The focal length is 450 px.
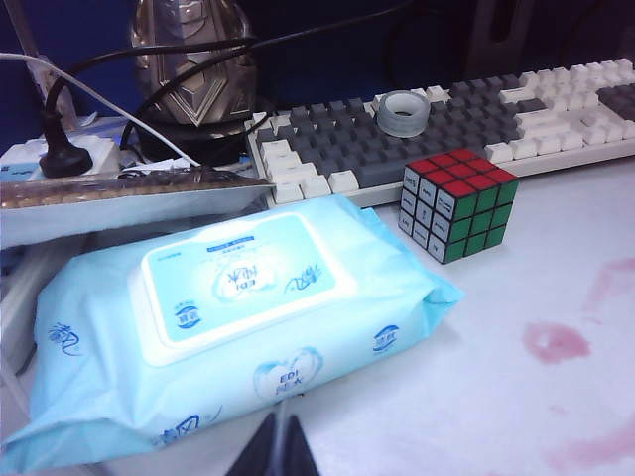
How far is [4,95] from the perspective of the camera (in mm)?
469

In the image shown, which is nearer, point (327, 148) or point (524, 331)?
point (524, 331)

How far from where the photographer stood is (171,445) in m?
0.223

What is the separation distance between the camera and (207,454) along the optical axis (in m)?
0.221

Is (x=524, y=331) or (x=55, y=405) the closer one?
(x=55, y=405)

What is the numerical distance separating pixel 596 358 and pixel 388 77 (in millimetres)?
397

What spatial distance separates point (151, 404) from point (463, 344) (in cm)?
17.4

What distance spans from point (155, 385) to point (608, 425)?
0.218 m

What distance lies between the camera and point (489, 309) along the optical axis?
0.290 metres

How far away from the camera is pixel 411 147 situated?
0.376 meters

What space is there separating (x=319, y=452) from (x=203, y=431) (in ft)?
0.197

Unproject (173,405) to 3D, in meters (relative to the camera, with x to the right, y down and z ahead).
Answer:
(-0.064, 0.070, 0.190)

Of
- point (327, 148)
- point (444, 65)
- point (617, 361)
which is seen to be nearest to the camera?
point (617, 361)

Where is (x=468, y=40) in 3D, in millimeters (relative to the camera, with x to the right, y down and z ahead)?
(162, -227, 515)

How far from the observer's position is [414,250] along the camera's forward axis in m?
0.334

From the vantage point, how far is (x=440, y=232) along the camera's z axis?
12.05 inches

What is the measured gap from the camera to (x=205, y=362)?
201 millimetres
